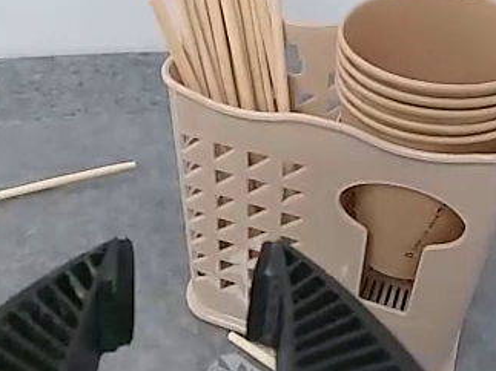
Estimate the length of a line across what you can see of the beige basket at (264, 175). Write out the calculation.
True size ≈ 13.5 cm
Edge pixels: (175, 144), (490, 242)
Apparent size = √((490 − 175)² + (242 − 144)²) = 330 px
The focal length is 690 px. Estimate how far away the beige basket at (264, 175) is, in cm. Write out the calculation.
Depth = focal length × true size ÷ apparent size = 690 × 13.5 ÷ 330 = 28.2 cm
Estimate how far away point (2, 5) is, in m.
0.561
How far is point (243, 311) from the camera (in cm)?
36.4
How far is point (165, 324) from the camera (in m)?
0.379
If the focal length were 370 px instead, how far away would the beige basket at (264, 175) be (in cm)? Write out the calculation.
Depth = focal length × true size ÷ apparent size = 370 × 13.5 ÷ 330 = 15.1 cm
